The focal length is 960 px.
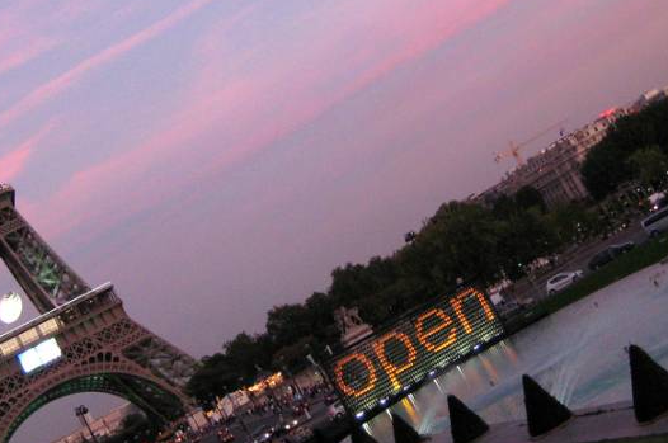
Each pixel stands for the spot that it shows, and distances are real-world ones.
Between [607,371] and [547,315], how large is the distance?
19227 mm

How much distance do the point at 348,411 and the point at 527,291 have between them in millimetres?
35671

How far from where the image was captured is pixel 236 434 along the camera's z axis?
76.6m

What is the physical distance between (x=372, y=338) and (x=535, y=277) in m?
46.5

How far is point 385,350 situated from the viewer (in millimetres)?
34857

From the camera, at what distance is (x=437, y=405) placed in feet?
98.6

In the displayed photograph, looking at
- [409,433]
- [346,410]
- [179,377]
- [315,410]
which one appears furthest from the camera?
[179,377]

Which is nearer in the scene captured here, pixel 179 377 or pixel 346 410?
pixel 346 410

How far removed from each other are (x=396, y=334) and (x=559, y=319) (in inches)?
249

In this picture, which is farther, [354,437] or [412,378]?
[412,378]

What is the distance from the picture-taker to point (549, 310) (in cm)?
4078

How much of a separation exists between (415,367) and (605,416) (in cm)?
1966

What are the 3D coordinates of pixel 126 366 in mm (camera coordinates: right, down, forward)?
(-14507, 10090, 67418)

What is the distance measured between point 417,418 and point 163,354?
42441mm

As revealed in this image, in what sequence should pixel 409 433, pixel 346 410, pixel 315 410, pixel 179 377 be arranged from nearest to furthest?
pixel 409 433 < pixel 346 410 < pixel 315 410 < pixel 179 377

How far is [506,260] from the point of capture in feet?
218

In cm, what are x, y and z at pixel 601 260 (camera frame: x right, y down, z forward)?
(1412, 206, 5141)

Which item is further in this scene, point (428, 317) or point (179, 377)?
point (179, 377)

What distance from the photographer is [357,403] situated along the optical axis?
34.7m

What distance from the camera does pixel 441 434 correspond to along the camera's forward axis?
23.3m

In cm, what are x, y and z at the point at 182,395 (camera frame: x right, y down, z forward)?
(-1035, 1183, 6598)

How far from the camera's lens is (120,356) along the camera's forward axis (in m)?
67.7

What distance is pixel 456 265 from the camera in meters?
65.7
